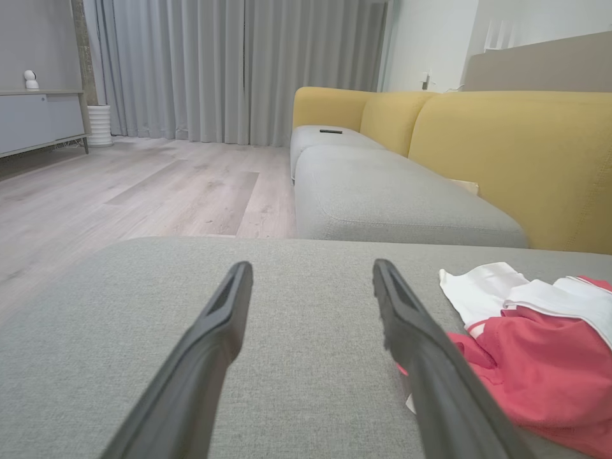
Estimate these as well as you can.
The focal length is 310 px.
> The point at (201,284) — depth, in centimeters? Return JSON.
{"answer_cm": 36.9}
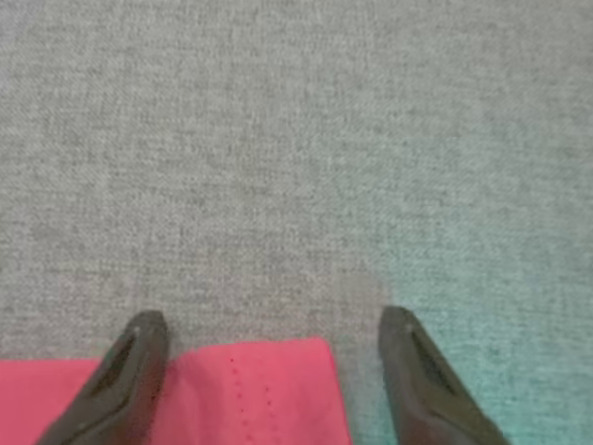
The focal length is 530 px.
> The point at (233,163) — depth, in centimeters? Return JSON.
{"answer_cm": 12.0}
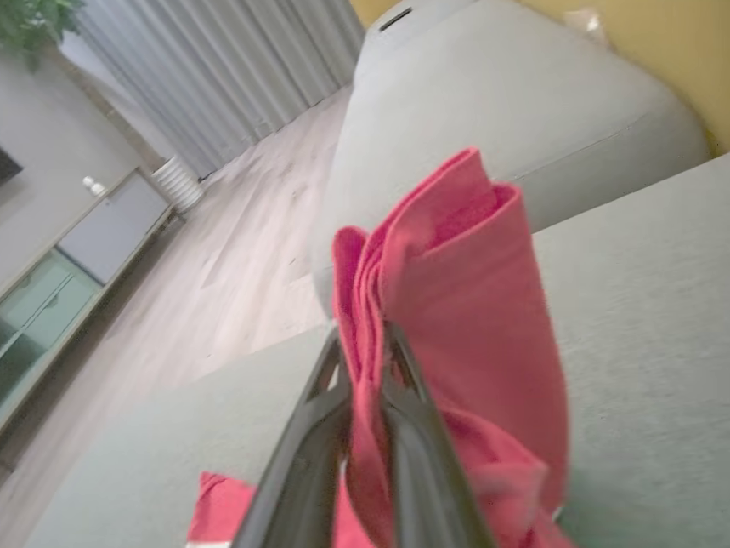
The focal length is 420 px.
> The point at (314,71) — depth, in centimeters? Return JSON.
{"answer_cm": 355.3}
